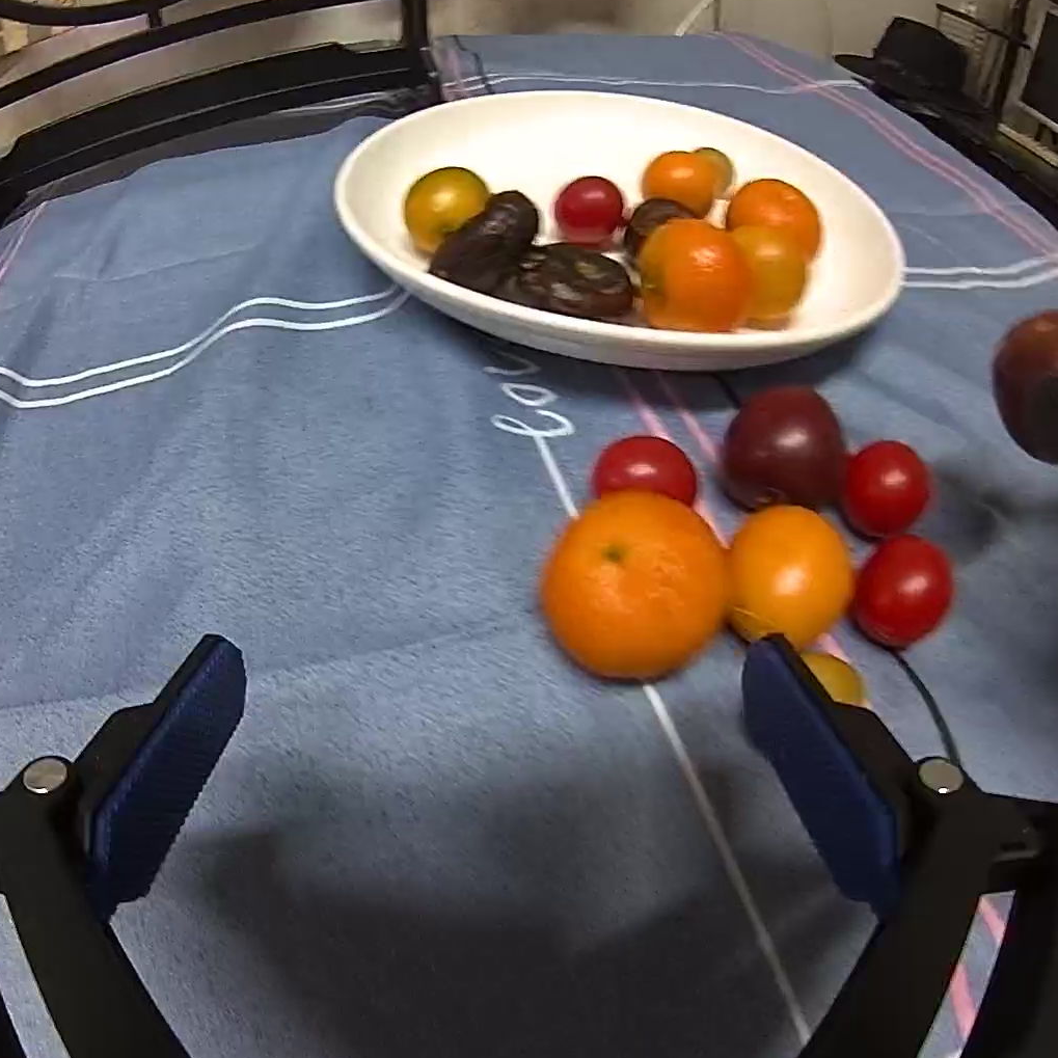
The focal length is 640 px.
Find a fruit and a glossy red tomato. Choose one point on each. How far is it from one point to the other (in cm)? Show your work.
Fruit: pixel (636, 574), depth ~ 13.2 cm
Glossy red tomato: pixel (636, 462), depth ~ 16.4 cm
Offset in the image plane ~ 2.5 cm
Depth offset = 16.4 - 13.2 = 3.2 cm
Distance = sqrt(offset in the image plane**2 + depth offset**2) = sqrt(2.5**2 + 3.2**2) = 4.1 cm
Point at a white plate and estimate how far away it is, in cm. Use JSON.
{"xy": [533, 143], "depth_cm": 32.7}
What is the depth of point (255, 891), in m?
0.112
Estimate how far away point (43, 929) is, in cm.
3.9
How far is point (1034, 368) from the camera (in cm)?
11.1
